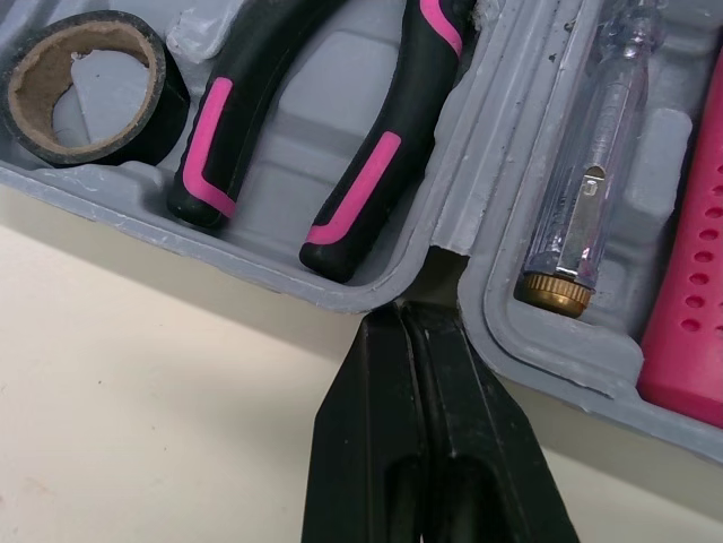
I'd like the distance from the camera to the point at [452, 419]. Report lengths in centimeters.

6.1

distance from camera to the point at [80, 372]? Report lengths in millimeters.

104

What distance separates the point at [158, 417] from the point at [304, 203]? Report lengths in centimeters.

5.9

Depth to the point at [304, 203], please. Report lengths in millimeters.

101

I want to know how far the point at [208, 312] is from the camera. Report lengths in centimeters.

10.4

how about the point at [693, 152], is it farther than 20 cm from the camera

no

